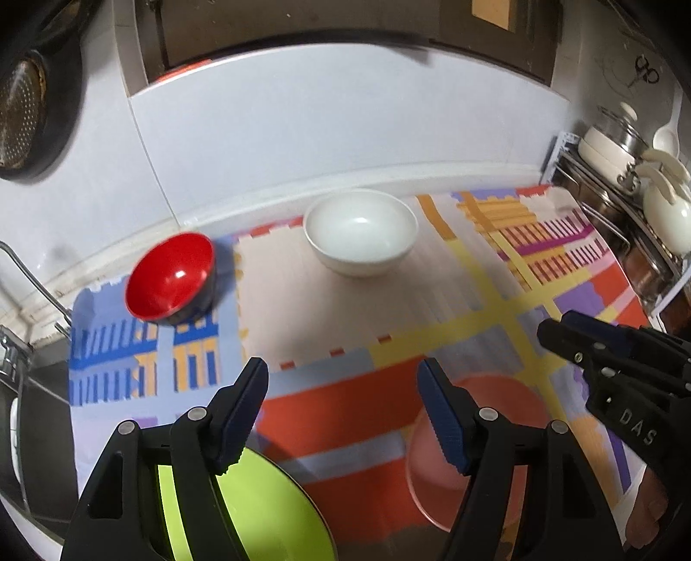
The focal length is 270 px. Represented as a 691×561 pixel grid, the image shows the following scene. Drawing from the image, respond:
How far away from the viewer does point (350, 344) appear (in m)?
0.25

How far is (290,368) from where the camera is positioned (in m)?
0.23

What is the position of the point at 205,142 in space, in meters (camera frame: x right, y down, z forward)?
(-0.156, -0.171, 0.236)

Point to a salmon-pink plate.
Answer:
(510,414)

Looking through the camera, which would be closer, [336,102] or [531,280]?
[336,102]

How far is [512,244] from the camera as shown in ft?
1.08

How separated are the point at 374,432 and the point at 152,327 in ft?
0.90

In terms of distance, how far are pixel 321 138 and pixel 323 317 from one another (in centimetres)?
21.4

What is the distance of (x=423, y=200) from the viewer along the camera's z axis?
1.211 ft

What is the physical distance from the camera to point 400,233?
0.994 feet

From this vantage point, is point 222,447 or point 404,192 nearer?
point 222,447

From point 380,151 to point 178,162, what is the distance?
260mm

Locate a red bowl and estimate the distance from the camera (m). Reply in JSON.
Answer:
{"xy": [171, 276], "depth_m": 0.269}

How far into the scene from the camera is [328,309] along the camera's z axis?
0.27 meters

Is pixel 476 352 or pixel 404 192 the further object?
pixel 404 192

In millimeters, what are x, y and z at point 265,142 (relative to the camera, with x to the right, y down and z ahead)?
(-90, -177, 264)

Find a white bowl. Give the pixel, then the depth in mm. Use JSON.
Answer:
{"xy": [360, 230], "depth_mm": 329}

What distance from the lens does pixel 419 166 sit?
354mm

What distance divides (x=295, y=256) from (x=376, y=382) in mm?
174

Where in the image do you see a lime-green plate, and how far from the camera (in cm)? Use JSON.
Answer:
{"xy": [268, 508], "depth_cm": 14.5}

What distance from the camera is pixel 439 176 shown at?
363 mm
